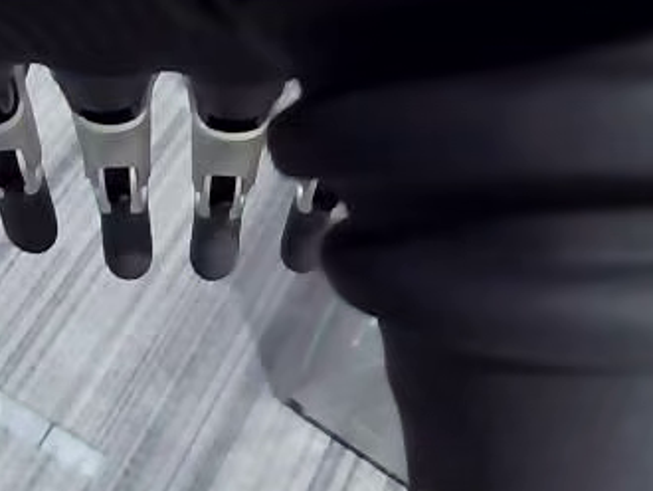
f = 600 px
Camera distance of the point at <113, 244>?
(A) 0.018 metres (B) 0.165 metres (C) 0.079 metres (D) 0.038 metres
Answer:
B
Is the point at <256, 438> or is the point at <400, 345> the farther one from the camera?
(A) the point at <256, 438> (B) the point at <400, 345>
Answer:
A
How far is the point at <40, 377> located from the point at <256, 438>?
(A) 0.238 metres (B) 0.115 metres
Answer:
A
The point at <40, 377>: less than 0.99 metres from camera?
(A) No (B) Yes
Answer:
B
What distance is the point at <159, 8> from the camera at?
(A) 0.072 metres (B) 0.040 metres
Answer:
A
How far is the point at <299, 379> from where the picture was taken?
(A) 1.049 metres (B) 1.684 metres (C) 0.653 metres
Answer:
C
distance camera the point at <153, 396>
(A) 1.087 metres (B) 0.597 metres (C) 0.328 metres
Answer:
B
